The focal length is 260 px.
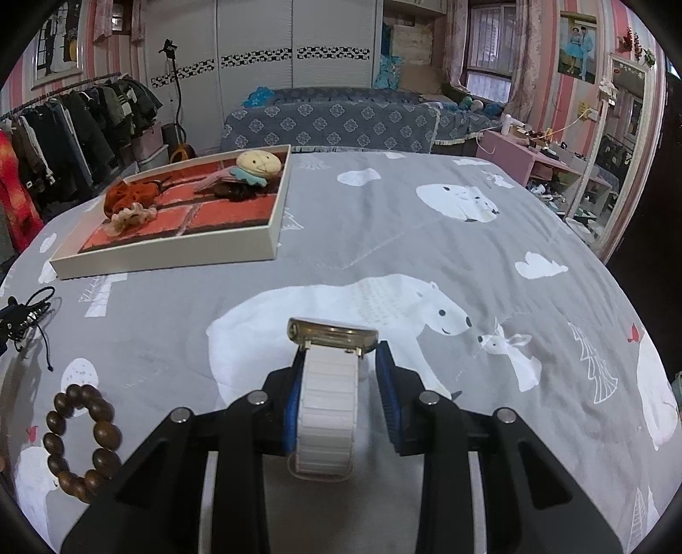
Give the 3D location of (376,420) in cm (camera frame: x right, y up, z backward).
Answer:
(1.9, -7.7, -12.8)

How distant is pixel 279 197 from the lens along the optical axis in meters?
0.244

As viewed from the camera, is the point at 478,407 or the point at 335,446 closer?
the point at 335,446

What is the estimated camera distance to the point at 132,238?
0.831ft

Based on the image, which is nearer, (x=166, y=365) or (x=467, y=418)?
(x=467, y=418)

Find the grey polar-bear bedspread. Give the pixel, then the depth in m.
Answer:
(426, 239), 0.240 m

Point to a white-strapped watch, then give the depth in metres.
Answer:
(330, 384), 0.089 metres

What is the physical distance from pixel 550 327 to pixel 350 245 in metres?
0.191

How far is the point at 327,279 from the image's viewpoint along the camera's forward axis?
8.10 inches

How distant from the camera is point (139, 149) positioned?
1.833 m

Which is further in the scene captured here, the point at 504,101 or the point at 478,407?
the point at 504,101

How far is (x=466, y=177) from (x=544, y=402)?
34.6 cm

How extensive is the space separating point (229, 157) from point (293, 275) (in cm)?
29.0

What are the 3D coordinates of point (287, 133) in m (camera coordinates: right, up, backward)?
(-0.309, 0.828, -1.304)

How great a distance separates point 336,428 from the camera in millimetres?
77

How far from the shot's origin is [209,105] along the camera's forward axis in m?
2.482

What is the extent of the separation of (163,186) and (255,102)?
235.2 centimetres

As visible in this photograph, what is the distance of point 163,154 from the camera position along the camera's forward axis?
225.9cm

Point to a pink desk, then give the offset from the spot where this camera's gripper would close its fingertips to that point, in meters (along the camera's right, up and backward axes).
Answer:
(533, 158), offset (1.121, 0.747, -0.980)

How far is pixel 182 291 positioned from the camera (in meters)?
0.196

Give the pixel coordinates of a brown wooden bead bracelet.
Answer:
(107, 435)

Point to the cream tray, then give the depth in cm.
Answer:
(171, 254), 20.4 cm
